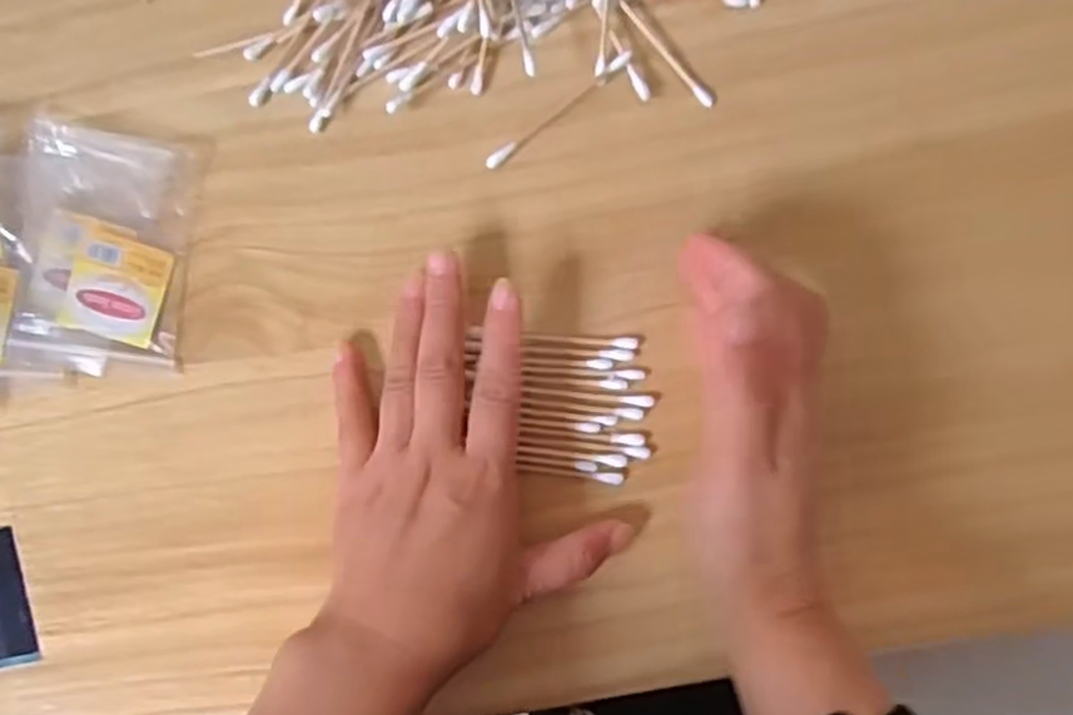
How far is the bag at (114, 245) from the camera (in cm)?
36.3
